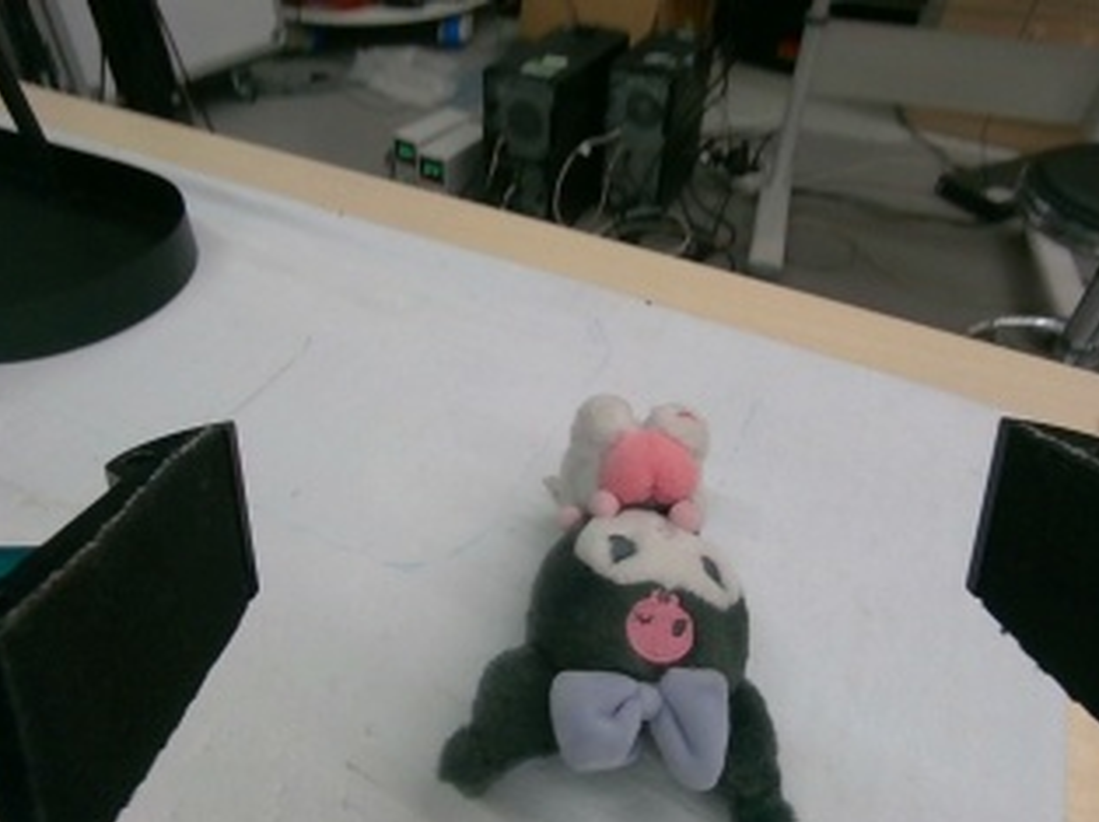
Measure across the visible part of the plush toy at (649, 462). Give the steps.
Physical span ≈ 4.4 cm
Edges: (565, 461), (702, 464)
Span in the image = sqrt((702 - 565)^2 + (464 - 461)^2) = 137 px
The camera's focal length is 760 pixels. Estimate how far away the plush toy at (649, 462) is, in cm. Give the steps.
Depth = focal length * physical span / span in the image = 760 * 4.4 / 137 = 24.4 cm
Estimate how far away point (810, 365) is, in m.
0.358
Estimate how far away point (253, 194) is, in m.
0.480
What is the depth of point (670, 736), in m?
0.192
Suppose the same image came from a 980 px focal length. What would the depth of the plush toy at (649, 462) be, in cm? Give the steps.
Depth = focal length * physical span / span in the image = 980 * 4.4 / 137 = 31.5 cm
